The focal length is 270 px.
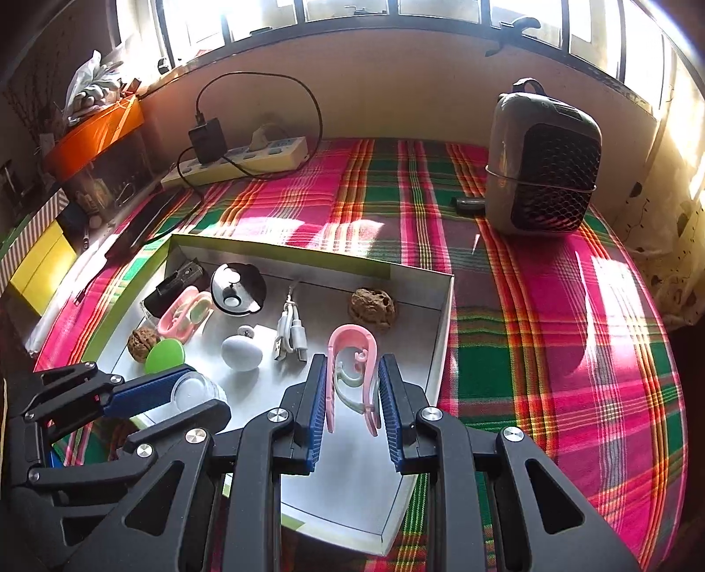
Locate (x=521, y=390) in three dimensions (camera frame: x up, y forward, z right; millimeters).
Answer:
(-59, 135, 105)

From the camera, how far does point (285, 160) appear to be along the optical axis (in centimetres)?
32.4

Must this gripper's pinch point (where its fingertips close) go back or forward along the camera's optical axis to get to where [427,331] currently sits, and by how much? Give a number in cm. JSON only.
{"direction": "forward", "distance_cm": 3.6}

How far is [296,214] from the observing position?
263 millimetres

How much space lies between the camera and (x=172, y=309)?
17.6 cm

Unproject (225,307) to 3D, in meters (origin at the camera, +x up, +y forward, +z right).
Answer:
(-0.008, 0.169, -0.084)

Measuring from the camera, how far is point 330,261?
0.172 meters

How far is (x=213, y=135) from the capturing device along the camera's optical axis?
1.071 ft

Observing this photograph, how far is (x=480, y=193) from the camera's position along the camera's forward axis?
0.271m

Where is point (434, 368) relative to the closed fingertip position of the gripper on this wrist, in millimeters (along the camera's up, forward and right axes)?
(-2, 6, 44)

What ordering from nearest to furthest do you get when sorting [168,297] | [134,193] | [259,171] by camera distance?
[168,297], [259,171], [134,193]

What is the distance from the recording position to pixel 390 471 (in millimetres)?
117

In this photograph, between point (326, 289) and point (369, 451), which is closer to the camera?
point (369, 451)

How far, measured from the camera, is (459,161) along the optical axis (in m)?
0.326

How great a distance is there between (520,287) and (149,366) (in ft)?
0.881

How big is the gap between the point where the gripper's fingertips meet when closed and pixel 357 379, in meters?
0.014

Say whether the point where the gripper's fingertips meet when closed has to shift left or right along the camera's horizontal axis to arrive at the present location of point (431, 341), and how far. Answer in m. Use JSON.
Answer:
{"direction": "right", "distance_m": 0.049}

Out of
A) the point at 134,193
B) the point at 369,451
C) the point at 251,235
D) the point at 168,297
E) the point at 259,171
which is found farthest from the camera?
the point at 134,193

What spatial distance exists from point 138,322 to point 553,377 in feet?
1.078

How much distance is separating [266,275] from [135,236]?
237mm

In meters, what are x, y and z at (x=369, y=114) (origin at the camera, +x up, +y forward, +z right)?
(0.292, 0.367, 0.030)

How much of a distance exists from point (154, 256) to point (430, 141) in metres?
0.418

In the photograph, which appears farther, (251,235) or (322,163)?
(322,163)

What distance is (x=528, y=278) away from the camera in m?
0.187

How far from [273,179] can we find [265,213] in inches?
3.34

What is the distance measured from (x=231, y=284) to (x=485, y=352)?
0.178 metres
